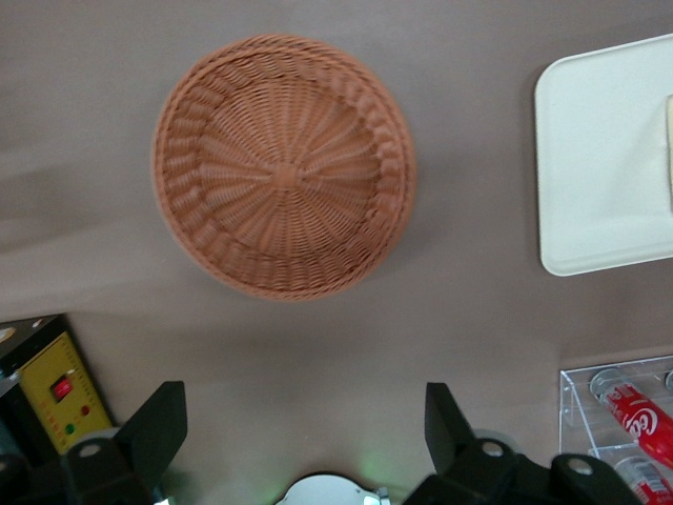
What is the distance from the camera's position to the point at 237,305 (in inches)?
22.48

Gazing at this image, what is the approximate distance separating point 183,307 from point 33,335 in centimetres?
18.5

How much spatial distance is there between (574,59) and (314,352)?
0.487 metres

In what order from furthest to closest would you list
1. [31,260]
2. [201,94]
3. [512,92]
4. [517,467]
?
[31,260] → [512,92] → [201,94] → [517,467]

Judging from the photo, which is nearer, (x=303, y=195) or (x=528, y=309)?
(x=303, y=195)

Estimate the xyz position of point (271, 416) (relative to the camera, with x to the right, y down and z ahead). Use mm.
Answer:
(-107, 249, 641)

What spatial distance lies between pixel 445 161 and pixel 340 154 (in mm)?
128

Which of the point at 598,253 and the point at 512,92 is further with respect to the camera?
the point at 598,253

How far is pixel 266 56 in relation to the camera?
0.411m

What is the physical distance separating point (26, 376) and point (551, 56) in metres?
0.724

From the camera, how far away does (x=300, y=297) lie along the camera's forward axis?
0.502 meters

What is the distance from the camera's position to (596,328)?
1.878 feet

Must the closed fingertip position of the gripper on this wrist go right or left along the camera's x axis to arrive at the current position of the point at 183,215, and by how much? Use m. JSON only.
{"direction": "left", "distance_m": 0.172}

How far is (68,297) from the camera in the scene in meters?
0.571

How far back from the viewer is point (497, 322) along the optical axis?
572mm

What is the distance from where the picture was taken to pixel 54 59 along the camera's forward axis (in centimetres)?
46.1

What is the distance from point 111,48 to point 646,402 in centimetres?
77.6

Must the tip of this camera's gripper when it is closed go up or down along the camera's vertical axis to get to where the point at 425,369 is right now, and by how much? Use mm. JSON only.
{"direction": "down", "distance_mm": 113}

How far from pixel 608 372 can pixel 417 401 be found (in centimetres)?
27.8

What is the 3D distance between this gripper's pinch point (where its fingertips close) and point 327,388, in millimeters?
479

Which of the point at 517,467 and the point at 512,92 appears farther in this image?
the point at 512,92

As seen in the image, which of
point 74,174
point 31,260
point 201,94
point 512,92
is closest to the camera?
point 201,94

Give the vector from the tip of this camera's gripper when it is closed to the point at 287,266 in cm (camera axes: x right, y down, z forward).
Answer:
(-5.4, -4.1, 36.1)

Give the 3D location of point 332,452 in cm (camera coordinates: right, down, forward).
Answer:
(-1.1, 31.9, 66.6)

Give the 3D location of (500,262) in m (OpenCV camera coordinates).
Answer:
(0.213, 0.006, 0.539)

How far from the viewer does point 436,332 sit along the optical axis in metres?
0.580

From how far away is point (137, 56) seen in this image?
45.8 cm
